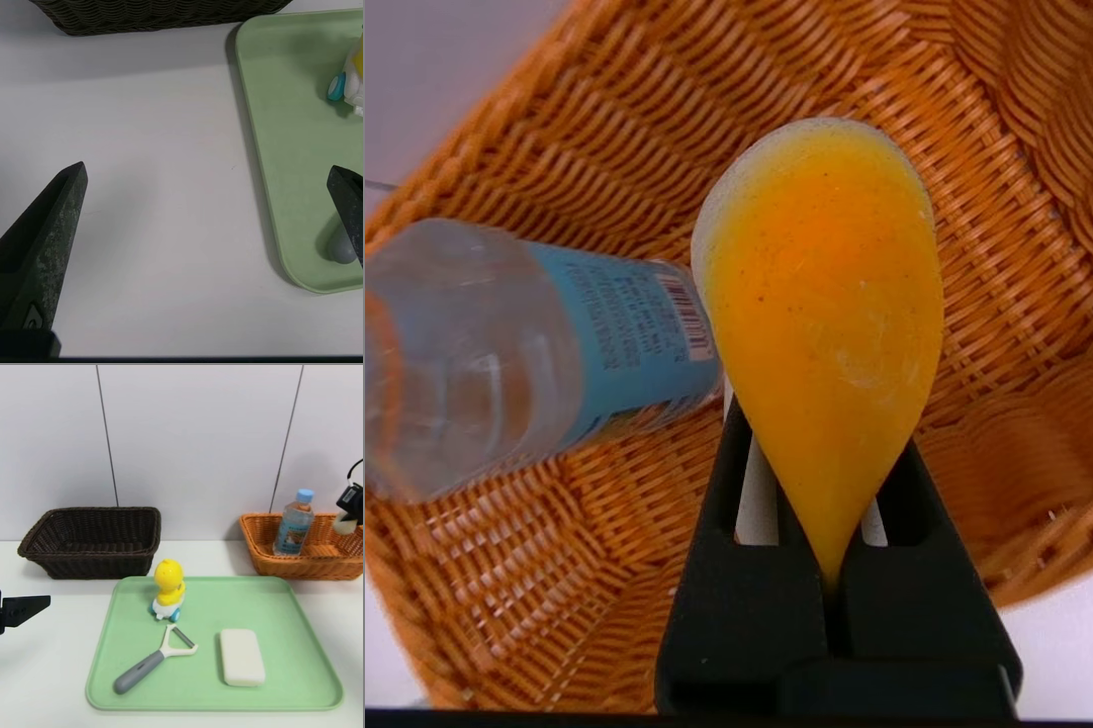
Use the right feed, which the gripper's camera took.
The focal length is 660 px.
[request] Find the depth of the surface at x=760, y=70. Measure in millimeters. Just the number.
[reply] 215
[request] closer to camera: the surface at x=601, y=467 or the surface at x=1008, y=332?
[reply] surface at x=1008, y=332
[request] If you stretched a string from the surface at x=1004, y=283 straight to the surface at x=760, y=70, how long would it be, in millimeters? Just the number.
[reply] 106
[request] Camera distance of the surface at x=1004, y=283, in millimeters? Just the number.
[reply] 214
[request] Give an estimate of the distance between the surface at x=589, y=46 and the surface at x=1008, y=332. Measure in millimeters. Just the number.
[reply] 158
